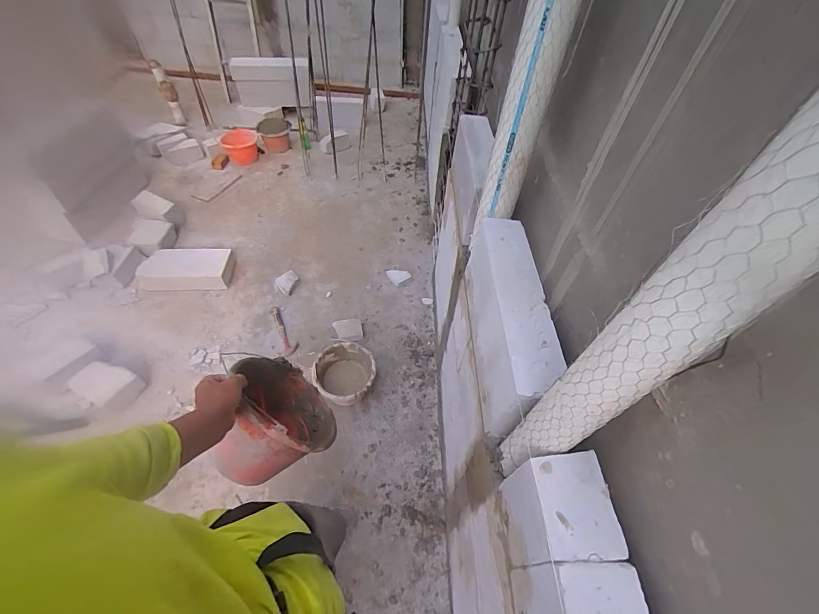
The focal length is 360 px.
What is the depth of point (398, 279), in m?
1.89
